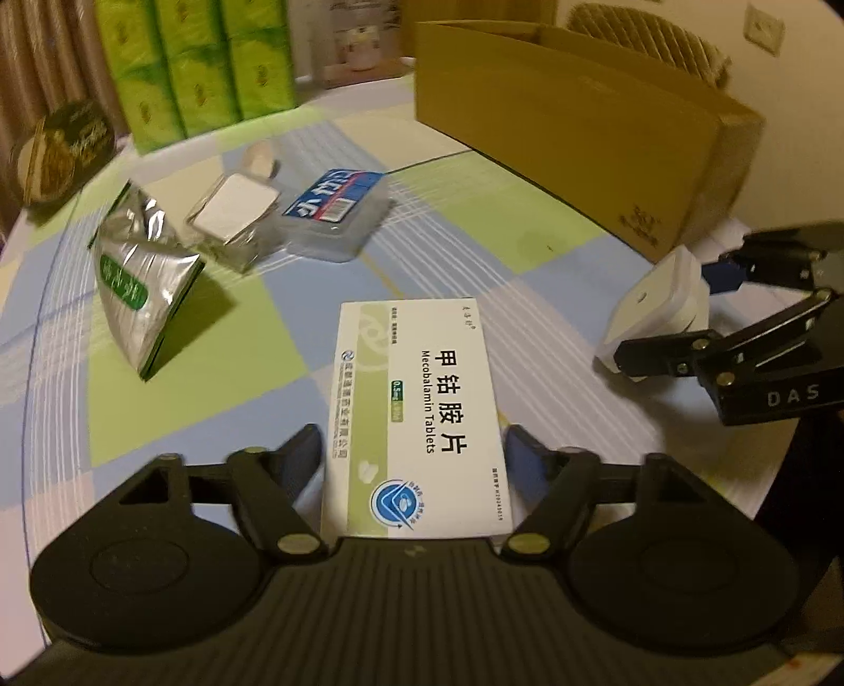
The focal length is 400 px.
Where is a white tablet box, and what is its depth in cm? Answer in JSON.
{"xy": [416, 416], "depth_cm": 18.8}
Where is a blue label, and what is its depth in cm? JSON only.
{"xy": [337, 212], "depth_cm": 25.2}
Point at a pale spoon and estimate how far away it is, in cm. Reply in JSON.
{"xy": [260, 159], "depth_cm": 34.3}
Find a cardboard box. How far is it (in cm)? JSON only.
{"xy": [607, 133], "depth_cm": 23.8}
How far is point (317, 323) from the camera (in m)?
0.229
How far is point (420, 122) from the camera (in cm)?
42.7
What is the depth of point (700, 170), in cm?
19.1
